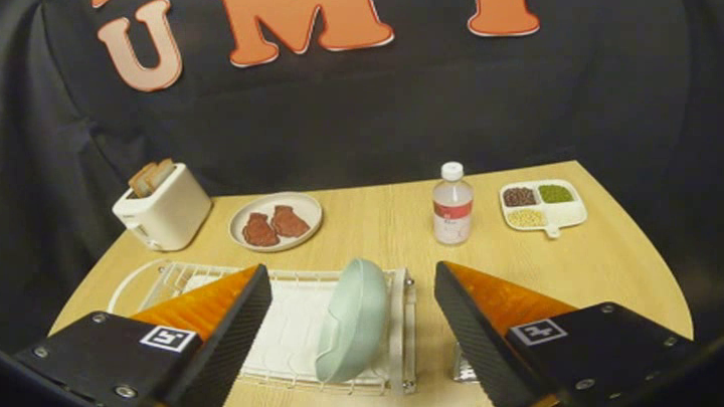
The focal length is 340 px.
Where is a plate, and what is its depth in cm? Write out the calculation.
Position in the image: (302, 202)
Edge pixels: (231, 235), (320, 210)
Size in the image = sqrt((320 - 231)^2 + (235 - 210)^2) = 92 px
Actual size ≈ 18.3 cm
Depth = focal length * actual size / size in the image = 340 * 18.3 / 92 = 67.6 cm
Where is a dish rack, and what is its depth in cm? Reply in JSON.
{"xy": [284, 351], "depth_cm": 39.6}
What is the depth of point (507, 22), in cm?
48.9
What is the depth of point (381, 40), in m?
0.561
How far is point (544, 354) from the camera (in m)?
0.061
